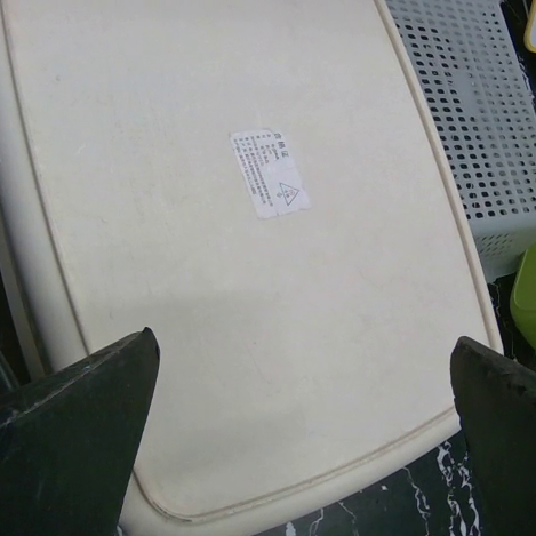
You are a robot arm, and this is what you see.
Operator: How far off is the small sticker from whoever took this picture? I need it in millimetres. Reply in plain English.
Robot: From where the picture was taken, the small sticker is about 255mm away.
Operator: How long is the small sticker, measured along its longest visible side? I need it in millimetres. Reply in plain English.
Robot: At full length, the small sticker measures close to 46mm.
Operator: In this picture, how far from the camera is the large container at 224,193? I need it in millimetres. Reply in plain English.
Robot: The range from the camera to the large container at 224,193 is 240mm.
